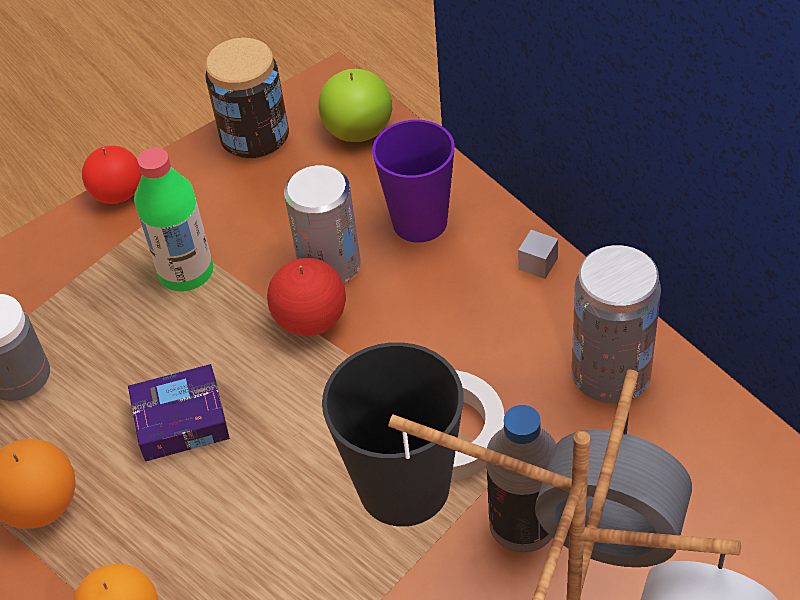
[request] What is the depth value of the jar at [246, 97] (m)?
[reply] 1.5 m
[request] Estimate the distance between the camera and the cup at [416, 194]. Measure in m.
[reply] 1.4 m
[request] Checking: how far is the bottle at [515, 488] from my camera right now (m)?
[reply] 1.1 m
